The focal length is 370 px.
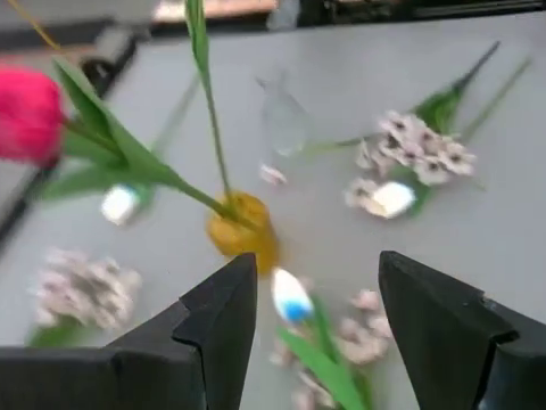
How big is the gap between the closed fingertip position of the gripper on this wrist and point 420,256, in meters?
0.291

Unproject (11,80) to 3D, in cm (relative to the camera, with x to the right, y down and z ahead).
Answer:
(-9.3, -4.4, 13.2)

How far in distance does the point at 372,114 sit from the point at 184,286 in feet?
1.060

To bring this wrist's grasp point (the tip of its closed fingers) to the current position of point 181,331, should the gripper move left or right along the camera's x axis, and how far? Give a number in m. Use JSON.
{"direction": "left", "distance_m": 0.028}

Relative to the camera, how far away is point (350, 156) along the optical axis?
1.502 ft

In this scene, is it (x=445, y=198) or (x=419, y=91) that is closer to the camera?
(x=445, y=198)

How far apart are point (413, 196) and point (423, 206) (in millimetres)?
21

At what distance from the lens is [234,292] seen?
0.259 feet

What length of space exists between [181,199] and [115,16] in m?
2.981

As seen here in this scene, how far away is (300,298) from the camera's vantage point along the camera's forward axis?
315mm

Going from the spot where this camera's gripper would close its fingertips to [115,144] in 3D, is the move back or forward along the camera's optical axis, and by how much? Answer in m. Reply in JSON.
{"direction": "forward", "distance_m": 0.131}

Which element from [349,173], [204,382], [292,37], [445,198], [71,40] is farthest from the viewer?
[71,40]

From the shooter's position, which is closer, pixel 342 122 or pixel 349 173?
pixel 349 173

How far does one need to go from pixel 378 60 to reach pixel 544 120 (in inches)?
9.30

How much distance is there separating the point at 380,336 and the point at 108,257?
0.324m

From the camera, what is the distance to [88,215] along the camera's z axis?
0.495 metres

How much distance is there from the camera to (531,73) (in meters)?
0.475

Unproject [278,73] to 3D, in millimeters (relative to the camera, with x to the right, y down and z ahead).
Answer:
(8, -209, 587)

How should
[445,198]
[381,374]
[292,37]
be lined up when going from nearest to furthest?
1. [381,374]
2. [445,198]
3. [292,37]

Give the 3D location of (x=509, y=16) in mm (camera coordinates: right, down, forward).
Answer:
(360, -287, 550)

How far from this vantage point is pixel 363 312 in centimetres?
34.5

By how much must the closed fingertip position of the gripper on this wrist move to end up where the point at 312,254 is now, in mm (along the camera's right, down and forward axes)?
(29, 33, 283)

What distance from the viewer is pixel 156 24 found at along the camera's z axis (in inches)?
29.38

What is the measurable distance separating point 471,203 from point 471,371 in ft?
1.218

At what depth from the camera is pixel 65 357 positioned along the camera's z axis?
0.036m

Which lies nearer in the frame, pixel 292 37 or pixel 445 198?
pixel 445 198

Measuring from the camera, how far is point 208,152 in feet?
1.696
